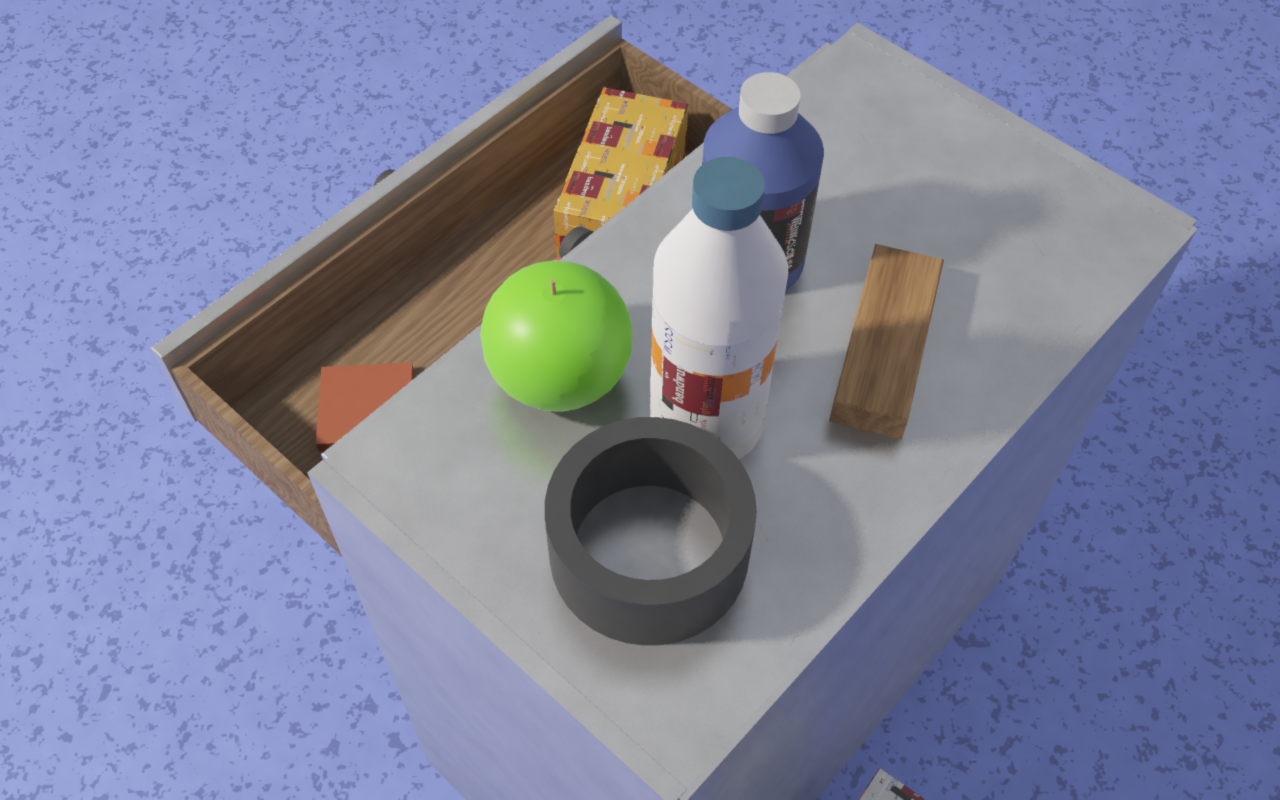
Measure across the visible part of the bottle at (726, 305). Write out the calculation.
Physical size ≈ 5.9 cm
Endpoints: (653, 294), (781, 314)
Size in the image = sqrt((781 - 653)^2 + (314 - 294)^2) = 130 px
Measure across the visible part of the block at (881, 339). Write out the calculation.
Physical size ≈ 3.9 cm
Endpoints: (852, 332), (923, 349)
Size in the image = sqrt((923 - 852)^2 + (349 - 332)^2) = 73 px
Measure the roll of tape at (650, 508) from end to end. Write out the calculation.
Physical size ≈ 11.0 cm
Endpoints: (650, 417), (650, 644)
Size in the image = 644 - 417 = 227 px
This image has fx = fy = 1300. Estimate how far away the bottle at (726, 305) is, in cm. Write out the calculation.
Distance = focal length * physical size / size in the image = 1300 * 5.9 / 130 = 59.0 cm
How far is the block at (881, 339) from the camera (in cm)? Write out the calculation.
Distance = focal length * physical size / size in the image = 1300 * 3.9 / 73 = 69.5 cm
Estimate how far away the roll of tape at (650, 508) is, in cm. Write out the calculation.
Distance = focal length * physical size / size in the image = 1300 * 11.0 / 227 = 63.0 cm
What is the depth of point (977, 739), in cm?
109.7
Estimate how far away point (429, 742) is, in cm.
100.3
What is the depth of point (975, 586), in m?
1.033
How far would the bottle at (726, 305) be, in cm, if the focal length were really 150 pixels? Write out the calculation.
Distance = focal length * physical size / size in the image = 150 * 5.9 / 130 = 6.8 cm
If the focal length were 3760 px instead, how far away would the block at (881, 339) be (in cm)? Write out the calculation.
Distance = focal length * physical size / size in the image = 3760 * 3.9 / 73 = 200.9 cm
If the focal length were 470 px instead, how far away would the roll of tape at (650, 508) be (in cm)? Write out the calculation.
Distance = focal length * physical size / size in the image = 470 * 11.0 / 227 = 22.8 cm
